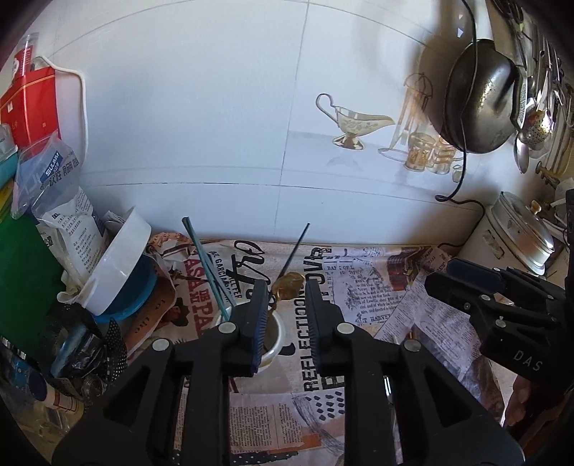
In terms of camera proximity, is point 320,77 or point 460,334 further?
point 460,334

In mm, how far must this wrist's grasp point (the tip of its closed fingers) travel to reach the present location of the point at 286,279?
126

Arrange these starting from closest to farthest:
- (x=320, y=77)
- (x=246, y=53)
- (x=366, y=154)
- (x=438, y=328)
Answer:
(x=246, y=53) → (x=320, y=77) → (x=366, y=154) → (x=438, y=328)

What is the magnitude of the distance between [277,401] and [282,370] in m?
0.054

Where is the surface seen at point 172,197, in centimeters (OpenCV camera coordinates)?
(-20.2, -5.8, 34.5)

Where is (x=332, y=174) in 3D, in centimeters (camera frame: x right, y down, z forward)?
(7.3, -9.4, 35.3)

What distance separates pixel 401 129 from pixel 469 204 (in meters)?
0.327

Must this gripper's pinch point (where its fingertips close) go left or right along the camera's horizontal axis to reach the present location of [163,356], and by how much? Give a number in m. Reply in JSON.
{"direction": "left", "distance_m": 0.044}

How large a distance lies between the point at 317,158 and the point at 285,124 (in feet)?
0.247

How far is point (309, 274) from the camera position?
446mm

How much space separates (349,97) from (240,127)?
0.534ft

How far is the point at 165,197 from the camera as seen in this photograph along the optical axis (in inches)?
13.48

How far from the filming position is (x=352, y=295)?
0.417 metres

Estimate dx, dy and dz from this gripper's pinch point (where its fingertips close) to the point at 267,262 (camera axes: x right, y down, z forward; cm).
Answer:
(-4.0, 2.9, 31.6)

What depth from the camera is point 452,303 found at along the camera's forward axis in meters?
0.103

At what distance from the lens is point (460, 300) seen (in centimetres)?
9.8

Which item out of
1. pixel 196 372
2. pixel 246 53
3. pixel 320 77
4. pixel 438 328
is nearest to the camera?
pixel 196 372

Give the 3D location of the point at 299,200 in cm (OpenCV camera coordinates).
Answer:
(2.0, -5.3, 38.2)

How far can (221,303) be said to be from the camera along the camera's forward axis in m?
0.251

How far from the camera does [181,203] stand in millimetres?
355

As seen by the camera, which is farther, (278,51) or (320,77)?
(320,77)

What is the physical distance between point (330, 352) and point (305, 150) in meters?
0.300

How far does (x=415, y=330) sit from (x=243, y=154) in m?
0.459

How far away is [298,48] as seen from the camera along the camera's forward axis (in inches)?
8.46

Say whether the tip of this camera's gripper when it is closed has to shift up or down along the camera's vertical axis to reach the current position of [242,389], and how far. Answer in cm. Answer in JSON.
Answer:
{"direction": "down", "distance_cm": 20.1}

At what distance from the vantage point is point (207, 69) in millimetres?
219
